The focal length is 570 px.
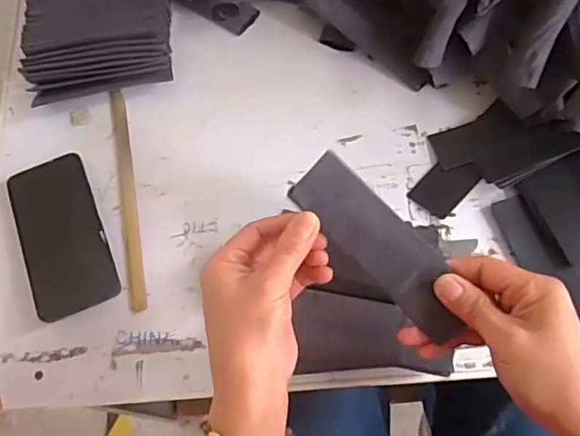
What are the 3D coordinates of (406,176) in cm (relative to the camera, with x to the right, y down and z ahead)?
(11.8, -4.3, 58.0)

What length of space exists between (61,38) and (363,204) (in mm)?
423

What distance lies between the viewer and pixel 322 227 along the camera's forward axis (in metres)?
0.398

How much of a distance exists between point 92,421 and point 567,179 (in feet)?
3.582

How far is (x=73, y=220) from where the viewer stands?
55.7 centimetres

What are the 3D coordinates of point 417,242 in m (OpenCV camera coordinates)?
(0.088, 0.017, 0.393)

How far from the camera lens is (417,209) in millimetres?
567

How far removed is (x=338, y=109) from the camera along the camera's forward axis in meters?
0.609

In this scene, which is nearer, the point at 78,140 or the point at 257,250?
the point at 257,250

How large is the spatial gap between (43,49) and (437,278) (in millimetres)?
480

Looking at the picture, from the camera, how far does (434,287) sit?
1.275ft

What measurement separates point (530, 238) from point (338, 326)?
20.8cm

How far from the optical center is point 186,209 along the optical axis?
0.576 metres

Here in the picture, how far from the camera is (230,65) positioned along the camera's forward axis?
0.637 metres

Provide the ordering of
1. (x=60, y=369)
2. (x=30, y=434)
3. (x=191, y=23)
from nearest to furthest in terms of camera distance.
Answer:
1. (x=60, y=369)
2. (x=191, y=23)
3. (x=30, y=434)

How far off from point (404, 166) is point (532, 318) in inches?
10.07

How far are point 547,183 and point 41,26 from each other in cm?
55.7

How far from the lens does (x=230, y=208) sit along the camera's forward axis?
0.576 meters

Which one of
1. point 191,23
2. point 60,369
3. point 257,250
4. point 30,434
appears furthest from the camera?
point 30,434

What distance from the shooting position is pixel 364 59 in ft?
2.064

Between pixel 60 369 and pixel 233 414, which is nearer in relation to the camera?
pixel 233 414

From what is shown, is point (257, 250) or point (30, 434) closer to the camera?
point (257, 250)

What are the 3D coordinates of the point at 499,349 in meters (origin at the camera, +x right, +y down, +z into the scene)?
(0.132, 0.083, 0.361)
